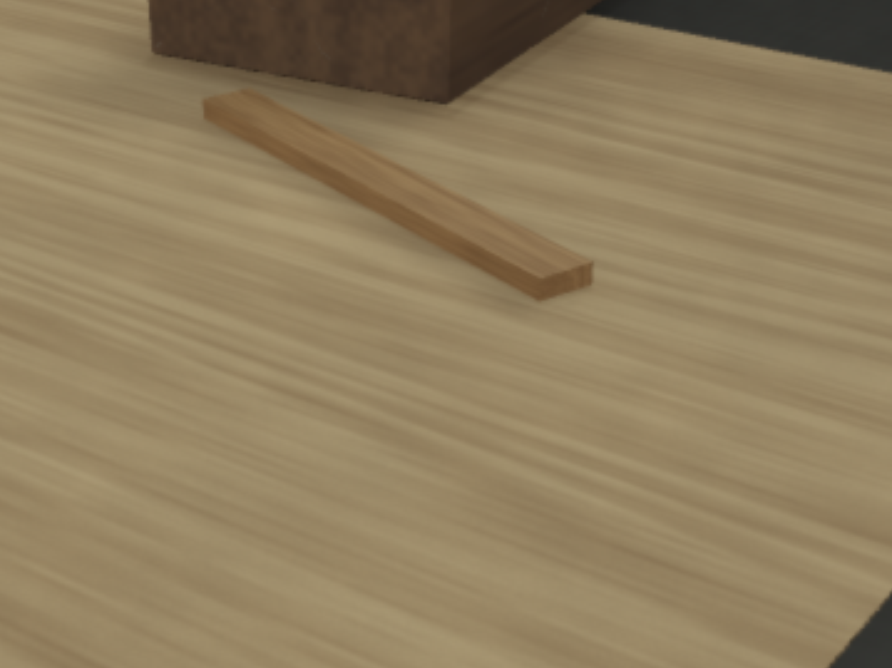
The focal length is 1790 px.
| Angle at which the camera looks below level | 26 degrees |
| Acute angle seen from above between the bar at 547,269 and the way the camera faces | 38 degrees |
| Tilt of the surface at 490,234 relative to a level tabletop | 1 degree |
